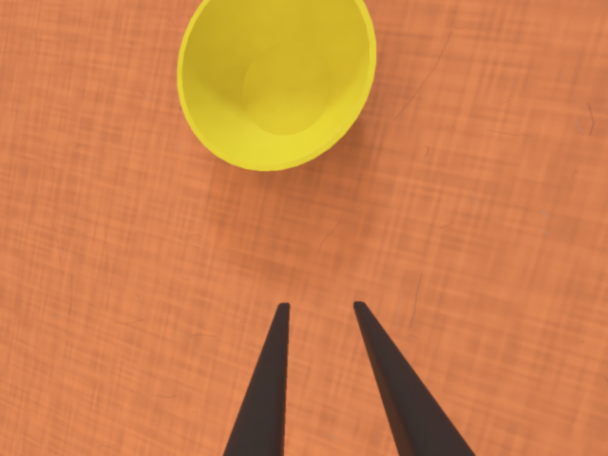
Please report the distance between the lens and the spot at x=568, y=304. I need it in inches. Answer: 6.5
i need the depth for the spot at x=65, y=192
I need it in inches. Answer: 9.3
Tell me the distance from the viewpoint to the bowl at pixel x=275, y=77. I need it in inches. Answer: 7.6
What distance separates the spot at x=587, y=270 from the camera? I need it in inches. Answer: 6.4
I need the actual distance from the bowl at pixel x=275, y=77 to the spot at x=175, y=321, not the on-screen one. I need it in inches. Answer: 6.6
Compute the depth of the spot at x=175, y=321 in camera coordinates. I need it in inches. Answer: 8.6
